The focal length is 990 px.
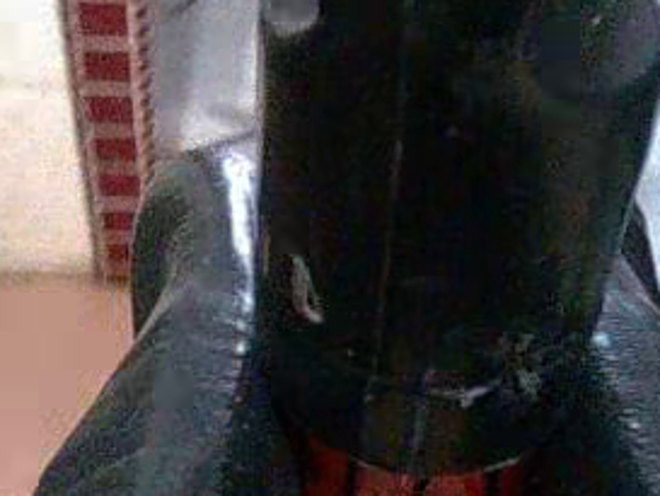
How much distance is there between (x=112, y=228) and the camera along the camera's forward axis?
39.81 inches

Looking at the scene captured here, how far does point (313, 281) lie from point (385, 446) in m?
0.013

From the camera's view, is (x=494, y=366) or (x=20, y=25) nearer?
(x=494, y=366)

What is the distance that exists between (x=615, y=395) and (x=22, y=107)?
0.907 m

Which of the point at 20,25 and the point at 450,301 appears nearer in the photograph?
the point at 450,301

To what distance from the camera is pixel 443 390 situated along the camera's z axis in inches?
2.52

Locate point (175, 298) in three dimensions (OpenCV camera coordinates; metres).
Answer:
(-0.012, 0.004, 0.076)

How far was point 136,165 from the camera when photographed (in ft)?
3.112

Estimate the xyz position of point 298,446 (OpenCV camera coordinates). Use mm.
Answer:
(-2, 14, 72)

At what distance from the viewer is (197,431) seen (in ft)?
0.203

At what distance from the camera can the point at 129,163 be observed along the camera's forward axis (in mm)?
949

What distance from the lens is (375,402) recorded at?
0.215 ft

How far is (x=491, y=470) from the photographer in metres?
0.070

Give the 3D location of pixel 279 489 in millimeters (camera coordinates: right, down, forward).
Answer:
(-3, 16, 67)

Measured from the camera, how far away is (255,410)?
0.066m

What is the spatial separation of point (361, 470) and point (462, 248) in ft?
0.071

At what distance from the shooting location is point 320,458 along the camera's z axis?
7.2cm

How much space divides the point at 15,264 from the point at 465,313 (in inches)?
41.84
